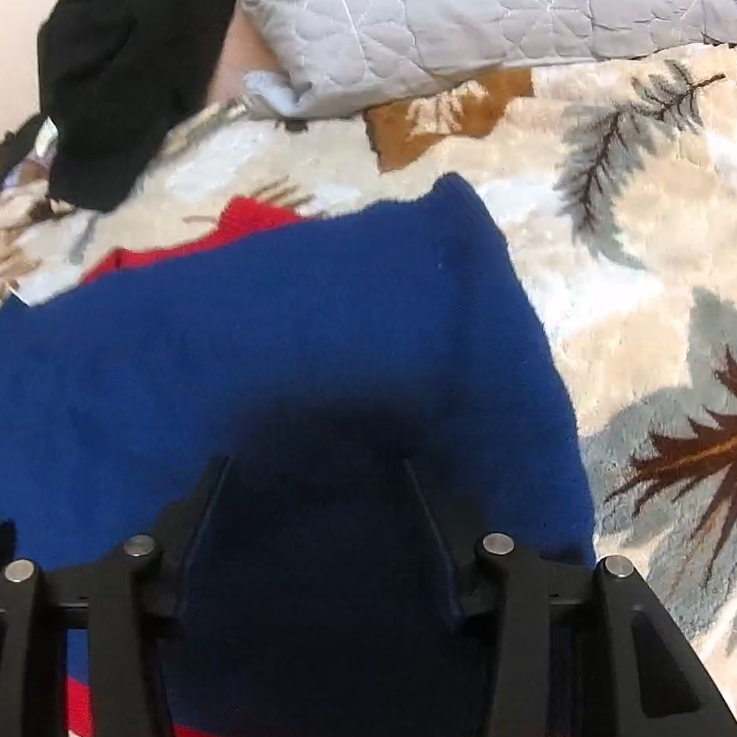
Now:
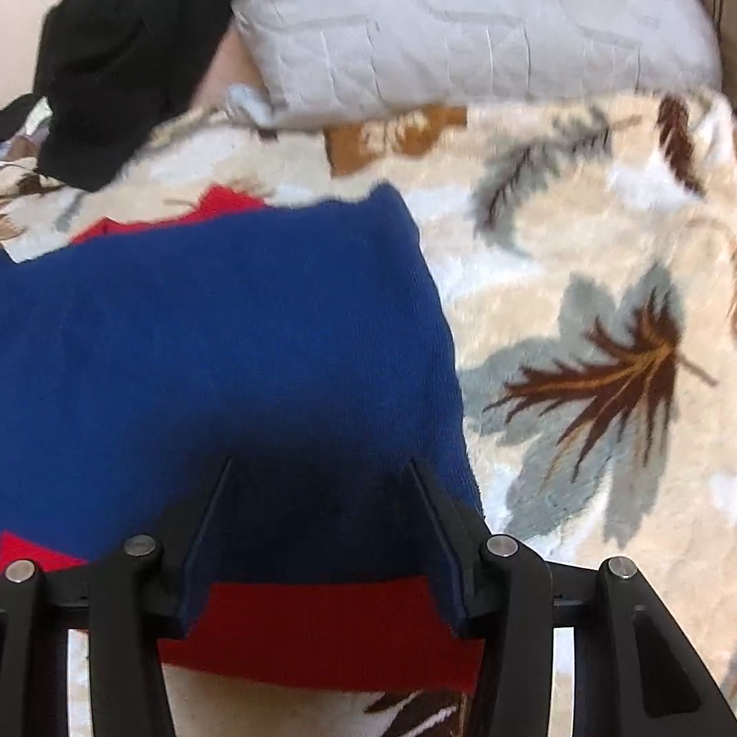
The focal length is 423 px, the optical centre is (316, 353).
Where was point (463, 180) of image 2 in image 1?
[544, 163]
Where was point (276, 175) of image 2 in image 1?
[312, 174]
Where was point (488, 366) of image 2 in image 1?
[609, 431]
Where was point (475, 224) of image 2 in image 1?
[571, 223]
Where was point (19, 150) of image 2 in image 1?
[29, 175]
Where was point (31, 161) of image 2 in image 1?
[42, 185]
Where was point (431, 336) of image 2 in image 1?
[548, 418]
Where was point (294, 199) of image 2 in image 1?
[336, 203]
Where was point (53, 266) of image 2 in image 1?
[65, 307]
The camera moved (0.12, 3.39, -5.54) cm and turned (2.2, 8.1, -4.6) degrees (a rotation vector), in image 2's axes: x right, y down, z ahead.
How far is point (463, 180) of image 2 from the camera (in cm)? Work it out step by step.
Same point in image 1: (544, 163)
Lens distortion: too large to triangulate
Estimated depth ≈ 26.3 cm
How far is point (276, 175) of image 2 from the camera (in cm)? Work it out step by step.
Same point in image 1: (312, 174)
Lens distortion: too large to triangulate
Estimated depth ≈ 30.9 cm
